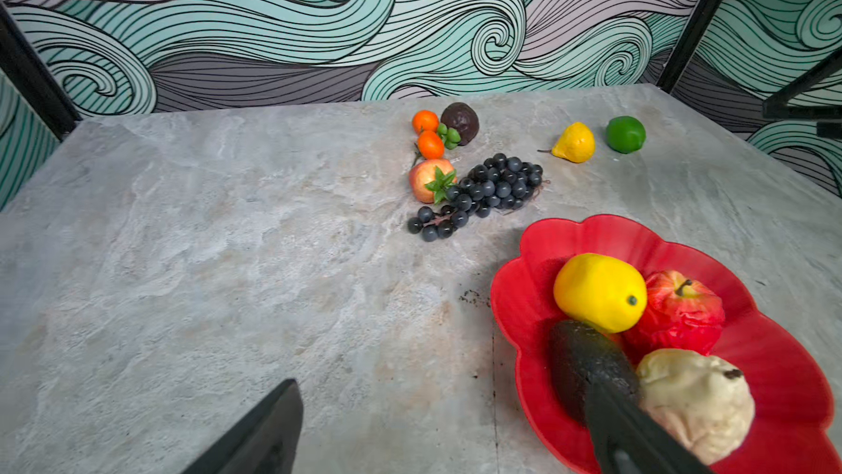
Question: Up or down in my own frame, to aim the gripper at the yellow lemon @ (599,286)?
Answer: Down

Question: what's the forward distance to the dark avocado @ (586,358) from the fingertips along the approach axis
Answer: 10.0 cm

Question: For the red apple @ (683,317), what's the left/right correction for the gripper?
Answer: 18.9 cm right

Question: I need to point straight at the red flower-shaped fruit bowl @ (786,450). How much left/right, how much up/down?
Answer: 23.9 cm right and 14.9 cm down

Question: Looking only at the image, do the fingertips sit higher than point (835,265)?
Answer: No

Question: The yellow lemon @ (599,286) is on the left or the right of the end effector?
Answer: Right

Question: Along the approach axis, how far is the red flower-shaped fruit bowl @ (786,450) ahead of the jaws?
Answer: 6.1 cm

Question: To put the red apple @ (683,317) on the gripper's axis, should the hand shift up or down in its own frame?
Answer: Down

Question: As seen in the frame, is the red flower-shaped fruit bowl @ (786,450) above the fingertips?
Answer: No

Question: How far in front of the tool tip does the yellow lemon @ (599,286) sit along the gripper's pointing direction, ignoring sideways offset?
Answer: 14.0 cm

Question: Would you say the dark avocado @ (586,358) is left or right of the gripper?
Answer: Right

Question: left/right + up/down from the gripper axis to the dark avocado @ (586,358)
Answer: 10.8 cm right and 10.9 cm down

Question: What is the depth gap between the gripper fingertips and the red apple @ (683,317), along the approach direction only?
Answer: 12.1 cm

